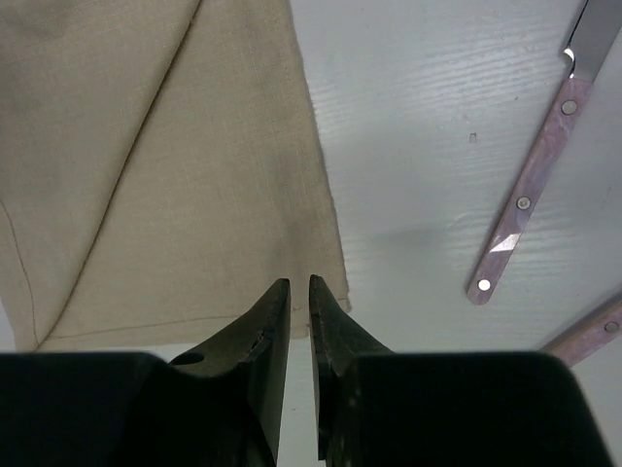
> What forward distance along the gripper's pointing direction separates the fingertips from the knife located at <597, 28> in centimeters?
In the pointing direction, the distance still to close between the jaws and the knife located at <597, 28> is 9.3 cm.
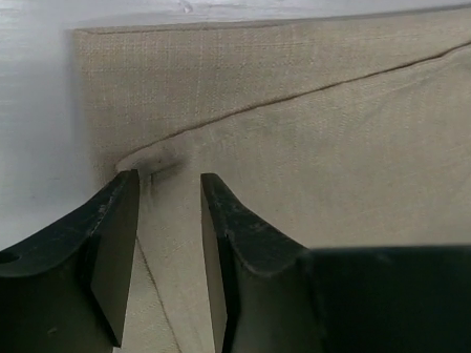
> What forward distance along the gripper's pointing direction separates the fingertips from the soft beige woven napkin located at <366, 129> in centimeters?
In the pointing direction, the distance still to close between the jaws and the soft beige woven napkin located at <366, 129> is 3.7 cm.
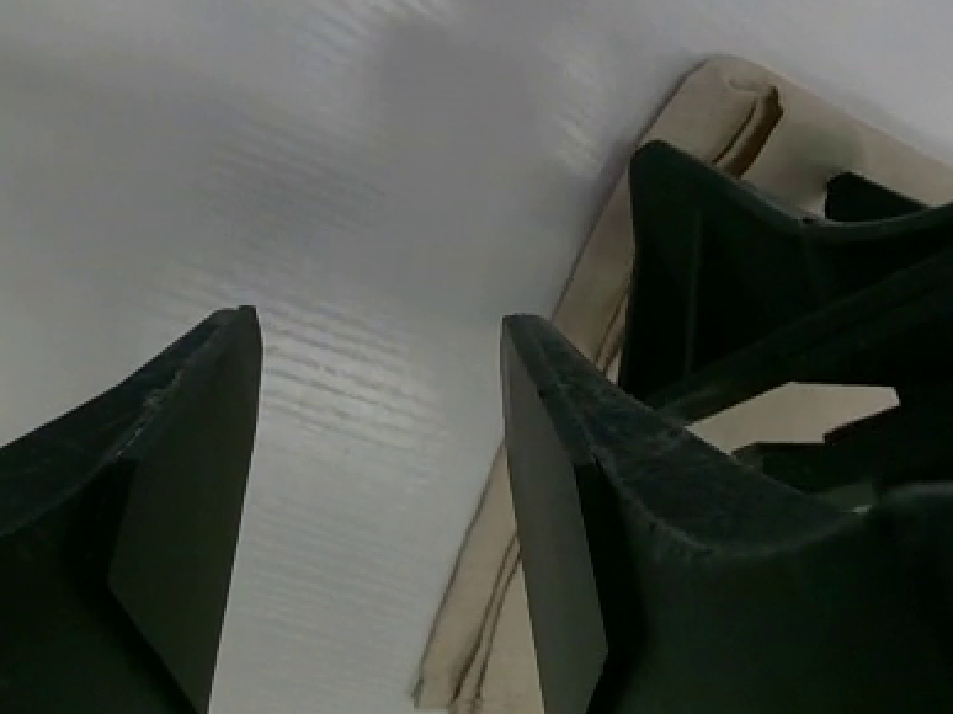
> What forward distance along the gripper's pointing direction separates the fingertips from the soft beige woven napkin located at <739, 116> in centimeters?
In the pointing direction, the distance still to close between the jaws and the soft beige woven napkin located at <739, 116> is 12.6 cm.
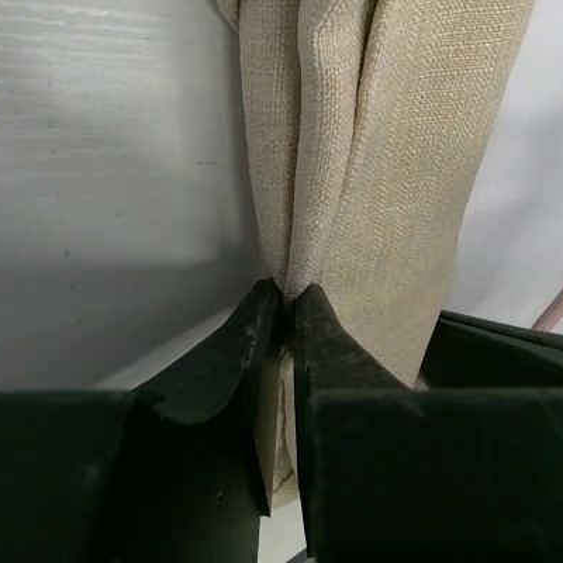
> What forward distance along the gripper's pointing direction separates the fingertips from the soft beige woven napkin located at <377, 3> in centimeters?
In the pointing direction, the distance still to close between the jaws and the soft beige woven napkin located at <377, 3> is 2.6 cm.
